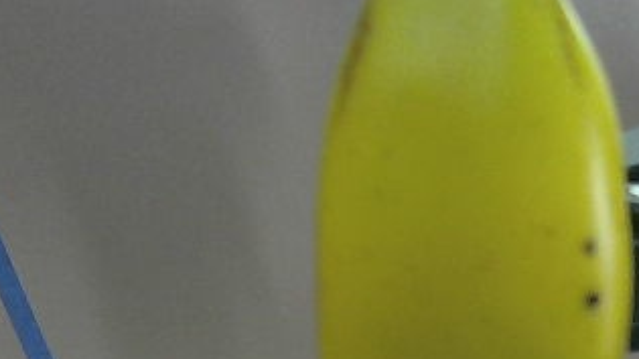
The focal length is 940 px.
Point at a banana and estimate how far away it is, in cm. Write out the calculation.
Location: (477, 248)
Edges: (321, 335), (627, 335)
Apparent span = 627 - 321 = 306 px
Real span ~ 3.8 cm
Distance from the camera = focal length * real span / apparent span = 940 * 3.8 / 306 = 11.7 cm
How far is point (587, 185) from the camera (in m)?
0.106
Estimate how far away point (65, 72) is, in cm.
40.2
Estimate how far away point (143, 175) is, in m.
0.424
